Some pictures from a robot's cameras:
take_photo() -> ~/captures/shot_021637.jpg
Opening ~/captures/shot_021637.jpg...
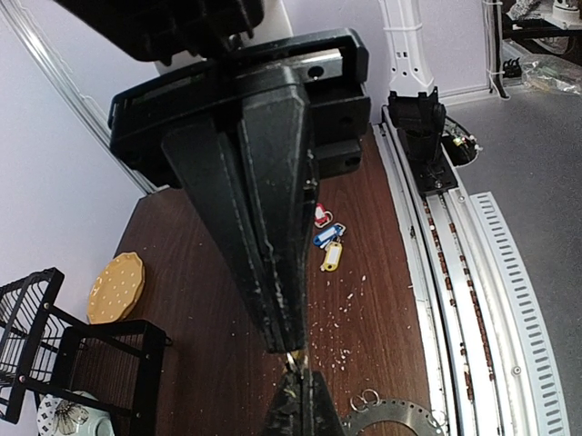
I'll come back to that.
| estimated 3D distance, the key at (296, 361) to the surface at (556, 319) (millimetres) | 379 |
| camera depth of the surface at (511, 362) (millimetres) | 276 |
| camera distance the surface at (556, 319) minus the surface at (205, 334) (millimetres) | -186 |
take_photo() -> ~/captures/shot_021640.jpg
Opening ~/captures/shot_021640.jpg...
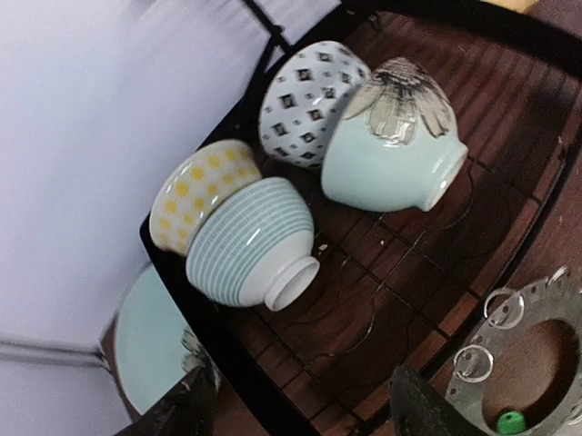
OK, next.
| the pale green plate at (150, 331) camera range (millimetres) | 329 |
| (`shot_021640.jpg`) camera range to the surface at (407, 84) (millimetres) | 157 |
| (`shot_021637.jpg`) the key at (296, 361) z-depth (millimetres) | 92 |
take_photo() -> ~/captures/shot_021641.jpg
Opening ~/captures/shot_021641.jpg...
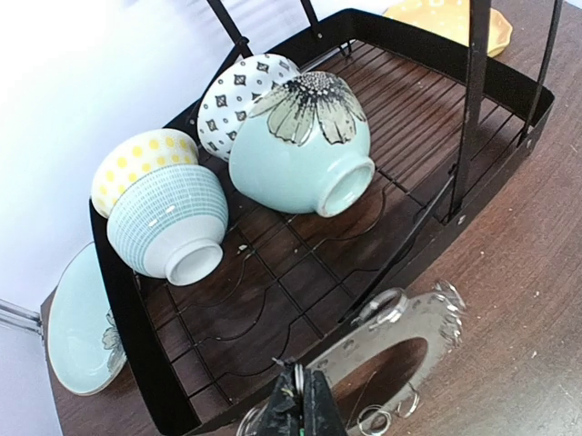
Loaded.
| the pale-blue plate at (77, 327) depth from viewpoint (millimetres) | 305 |
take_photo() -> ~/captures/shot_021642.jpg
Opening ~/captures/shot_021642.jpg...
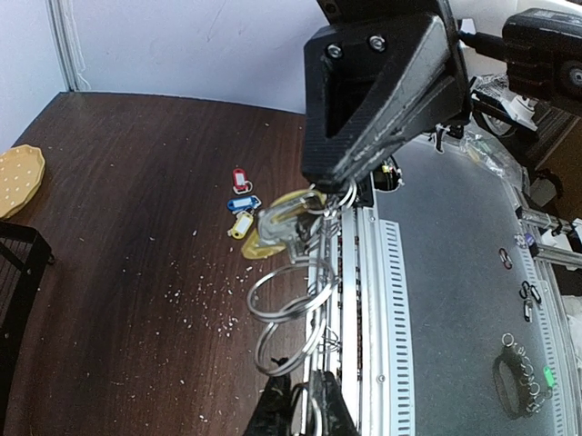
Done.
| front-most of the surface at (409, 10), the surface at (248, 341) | surface at (409, 10) |
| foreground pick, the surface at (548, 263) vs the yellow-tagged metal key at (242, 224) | yellow-tagged metal key at (242, 224) |
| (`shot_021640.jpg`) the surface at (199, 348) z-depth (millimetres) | 295 |
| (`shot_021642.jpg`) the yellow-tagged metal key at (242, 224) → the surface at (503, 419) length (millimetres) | 544 |
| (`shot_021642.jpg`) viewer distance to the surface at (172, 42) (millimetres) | 582 |
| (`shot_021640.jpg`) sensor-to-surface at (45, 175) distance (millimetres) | 233 |
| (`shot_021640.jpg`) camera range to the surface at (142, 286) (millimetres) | 345 |
